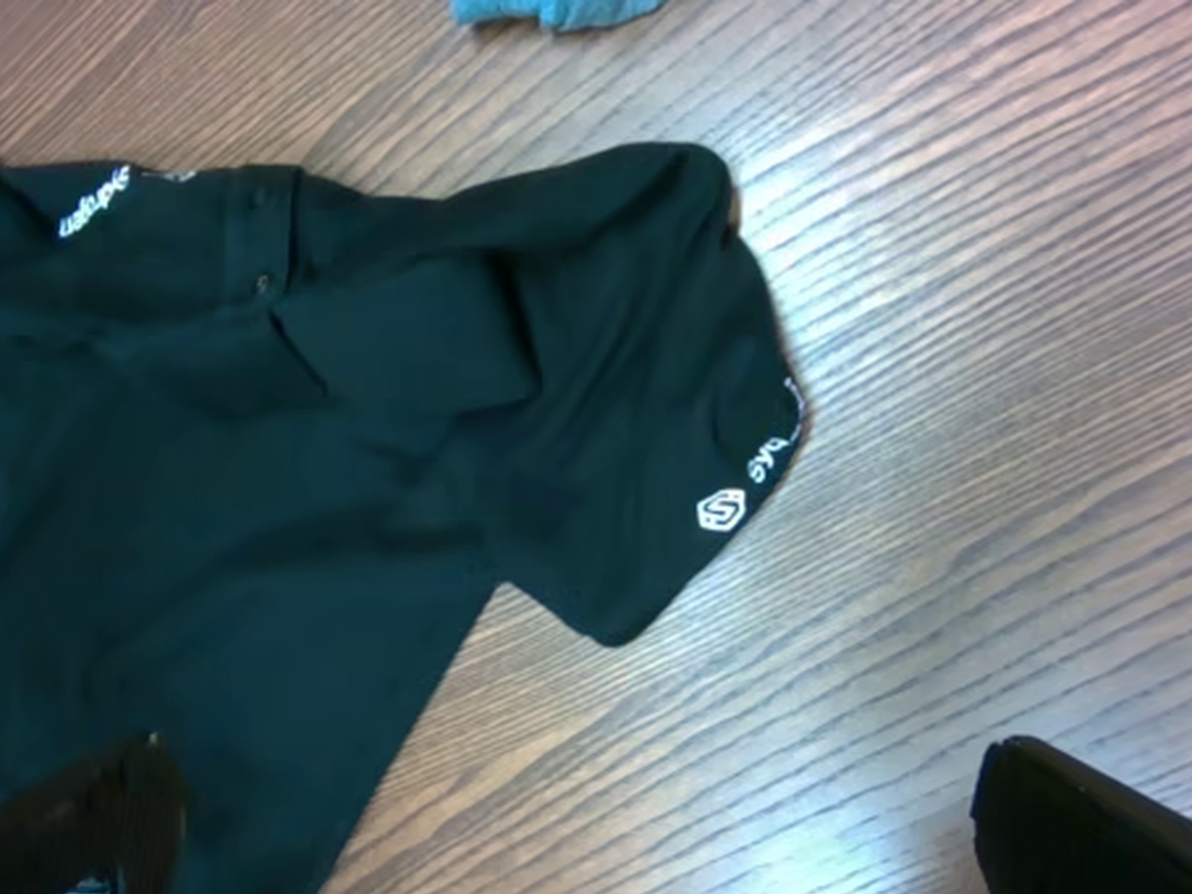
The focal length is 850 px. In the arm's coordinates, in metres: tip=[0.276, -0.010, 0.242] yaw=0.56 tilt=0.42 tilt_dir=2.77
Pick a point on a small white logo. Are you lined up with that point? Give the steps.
Small white logo: at (721, 509)
Going straight down, the gripper lands at: (737, 507)
Gap right in the picture ≈ -0.006 m
Gap up in the picture ≈ -0.001 m
Picture right, in the arm's axes = (cos(yaw), sin(yaw)) = (cos(0.56), sin(0.56)) = (0.847, 0.531)
Picture up, in the arm's axes = (-sin(yaw), cos(yaw)) = (-0.531, 0.847)
Move = gap right * picture right + gap up * picture up = -0.006 * (0.847, 0.531) + (-0.001) * (-0.531, 0.847) = (-0.005, -0.004) m
Target = tip + move = (0.276, -0.010) + (-0.005, -0.004) = (0.271, -0.014) m
Length of the move = sqrt((-0.005)^2 + (-0.004)^2) = 0.006 m
Lined up (within 0.02 m)? 0.006 < 0.02, so yes
